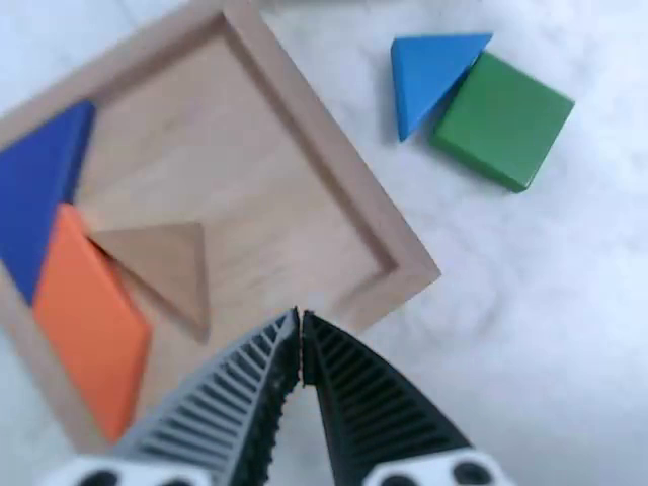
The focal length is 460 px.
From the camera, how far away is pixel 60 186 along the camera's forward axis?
14.8cm

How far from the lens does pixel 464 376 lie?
15.4 centimetres

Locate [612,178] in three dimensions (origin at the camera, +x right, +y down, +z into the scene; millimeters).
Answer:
(101, -20, 156)

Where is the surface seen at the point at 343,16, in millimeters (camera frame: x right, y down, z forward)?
(10, -74, 155)

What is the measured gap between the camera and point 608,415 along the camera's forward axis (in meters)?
0.15

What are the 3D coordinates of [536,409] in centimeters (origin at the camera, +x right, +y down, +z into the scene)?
(7.4, 5.7, 15.4)

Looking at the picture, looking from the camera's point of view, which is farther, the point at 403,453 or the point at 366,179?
the point at 366,179

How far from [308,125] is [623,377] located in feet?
0.44

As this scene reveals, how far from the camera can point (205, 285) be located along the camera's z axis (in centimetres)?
15.2

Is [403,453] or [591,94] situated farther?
[591,94]

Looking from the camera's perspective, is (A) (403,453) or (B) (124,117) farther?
(B) (124,117)

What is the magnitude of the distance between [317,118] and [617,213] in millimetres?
105

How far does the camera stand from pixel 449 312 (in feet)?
0.50

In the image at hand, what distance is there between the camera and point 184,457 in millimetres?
82

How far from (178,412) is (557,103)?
144mm

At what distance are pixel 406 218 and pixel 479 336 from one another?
0.153 feet

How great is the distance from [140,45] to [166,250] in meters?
0.07

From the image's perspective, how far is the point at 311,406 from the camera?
0.503 feet

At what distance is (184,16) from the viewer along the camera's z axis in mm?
151

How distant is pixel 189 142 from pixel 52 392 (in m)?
0.09

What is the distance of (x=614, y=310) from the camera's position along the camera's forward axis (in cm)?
15.4
